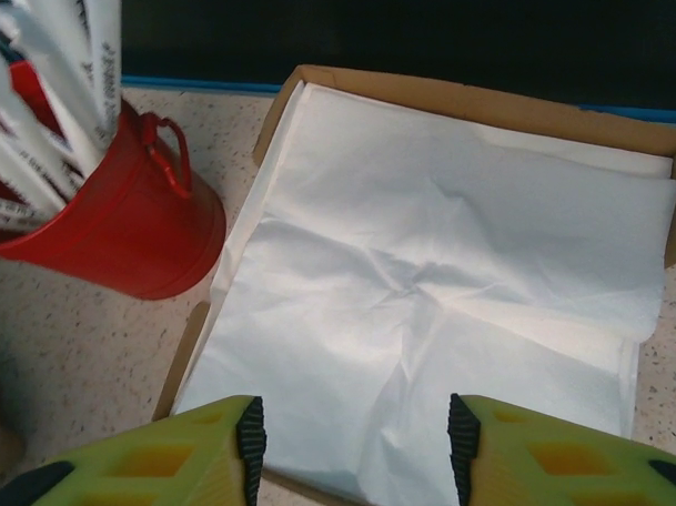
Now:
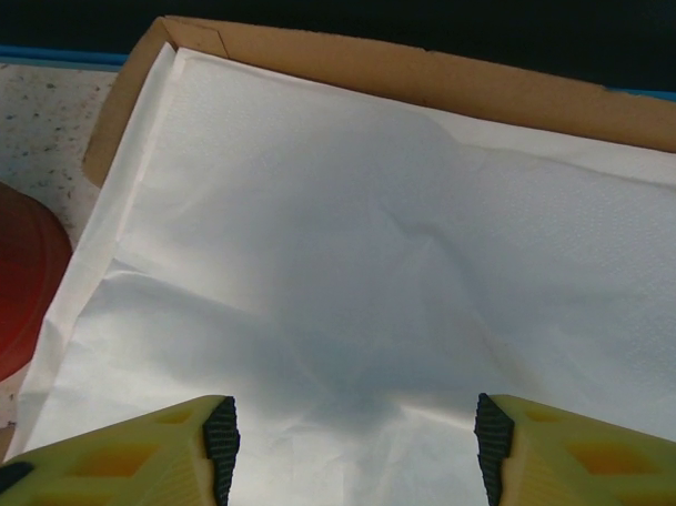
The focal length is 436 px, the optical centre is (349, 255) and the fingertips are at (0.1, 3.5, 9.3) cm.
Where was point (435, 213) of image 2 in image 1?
[466, 186]
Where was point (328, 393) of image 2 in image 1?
[396, 287]
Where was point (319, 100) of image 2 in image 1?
[394, 115]
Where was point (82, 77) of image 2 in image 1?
[232, 100]
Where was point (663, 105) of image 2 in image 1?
[621, 120]
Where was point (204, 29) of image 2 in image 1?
[325, 72]
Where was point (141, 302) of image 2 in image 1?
[283, 236]
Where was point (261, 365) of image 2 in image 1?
[356, 271]
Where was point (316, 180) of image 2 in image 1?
[392, 165]
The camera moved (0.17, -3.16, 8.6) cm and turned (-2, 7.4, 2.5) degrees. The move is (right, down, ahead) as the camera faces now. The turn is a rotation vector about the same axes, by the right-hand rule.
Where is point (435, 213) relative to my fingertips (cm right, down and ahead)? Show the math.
Same point in image 1: (466, 186)
Lens distortion: small
Corrected for the turn = (466, 186) rotated by (2, -7.4, -2.5) degrees = (405, 168)
Parallax in y = 168 - 213 = -45 px
Pixels from centre = 168 - 255 = -87 px
Depth = (focal length × move down - pixels from centre × move ahead) / parallax = (436 × (-3.16) - (-87) × 8.6) / (-45) = (-1377.76 - (-748.2)) / (-45) = -629.56 / (-45) = 14.0 cm
Right of the camera = (x - centre x) × depth / focal length = (435 - 349) × 14.0 / 436 = 2.8 cm
Down from the camera = (y - centre y) × depth / focal length = (213 - 255) × 14.0 / 436 = -1.3 cm
From the fingertips = (right, down, depth) - fingertips = (2.8, -1.3, 14.0) - (0.1, 3.5, 9.3) = (2.7, -4.8, 4.7) cm
Between the fingers? no
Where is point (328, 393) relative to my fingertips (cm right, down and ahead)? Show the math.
Same point in image 1: (396, 287)
Lens distortion: small
Corrected for the turn = (396, 287) rotated by (2, -7.4, -2.5) degrees = (340, 271)
Parallax in y = 271 - 393 = -122 px
Pixels from centre = 271 - 255 = 16 px
Depth = (focal length × move down - pixels from centre × move ahead) / parallax = (436 × (-3.16) - 16 × 8.6) / (-122) = (-1377.76 - 137.6) / (-122) = -1515.36 / (-122) = 12.4 cm
Right of the camera = (x - centre x) × depth / focal length = (328 - 349) × 12.4 / 436 = -0.6 cm
Down from the camera = (y - centre y) × depth / focal length = (393 - 255) × 12.4 / 436 = 3.9 cm
From the fingertips = (right, down, depth) - fingertips = (-0.6, 3.9, 12.4) - (0.1, 3.5, 9.3) = (-0.7, 0.4, 3.1) cm
Between the fingers? no
